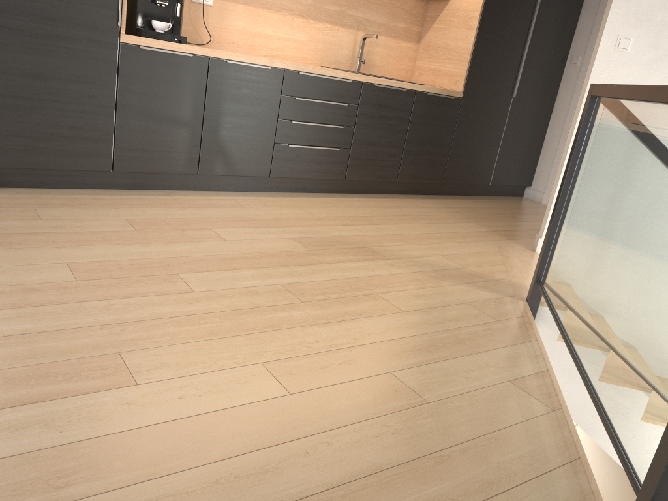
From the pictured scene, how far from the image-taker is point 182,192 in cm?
351

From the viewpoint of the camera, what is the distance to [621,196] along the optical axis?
6.07ft

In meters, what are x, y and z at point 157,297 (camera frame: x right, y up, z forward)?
(-0.64, -0.17, 2.08)

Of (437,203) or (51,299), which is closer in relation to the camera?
(51,299)

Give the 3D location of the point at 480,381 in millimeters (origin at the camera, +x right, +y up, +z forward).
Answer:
(481, -432, 1899)

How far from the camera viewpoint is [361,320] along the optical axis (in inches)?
86.5

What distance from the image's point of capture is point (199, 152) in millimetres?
3485

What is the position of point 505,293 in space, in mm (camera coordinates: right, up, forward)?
(824, -208, 2773)

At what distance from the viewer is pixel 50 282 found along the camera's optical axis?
2.04m

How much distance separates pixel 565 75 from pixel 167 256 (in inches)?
163

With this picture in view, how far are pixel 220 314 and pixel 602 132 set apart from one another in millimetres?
1588

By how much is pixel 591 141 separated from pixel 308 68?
6.41ft

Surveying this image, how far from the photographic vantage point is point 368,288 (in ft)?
8.30

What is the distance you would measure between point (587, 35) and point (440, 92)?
1600 mm

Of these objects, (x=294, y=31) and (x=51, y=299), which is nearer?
(x=51, y=299)

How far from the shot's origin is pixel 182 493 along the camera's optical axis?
1214mm

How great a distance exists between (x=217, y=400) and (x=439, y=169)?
3.50m

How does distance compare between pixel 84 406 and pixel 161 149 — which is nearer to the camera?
pixel 84 406

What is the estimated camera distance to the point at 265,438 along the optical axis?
56.4 inches

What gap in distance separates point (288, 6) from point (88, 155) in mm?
1848

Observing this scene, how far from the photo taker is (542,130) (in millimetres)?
5255

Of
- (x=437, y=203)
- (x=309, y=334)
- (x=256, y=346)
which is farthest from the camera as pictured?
(x=437, y=203)

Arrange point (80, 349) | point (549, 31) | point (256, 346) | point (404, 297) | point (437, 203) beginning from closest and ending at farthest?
point (80, 349) → point (256, 346) → point (404, 297) → point (437, 203) → point (549, 31)
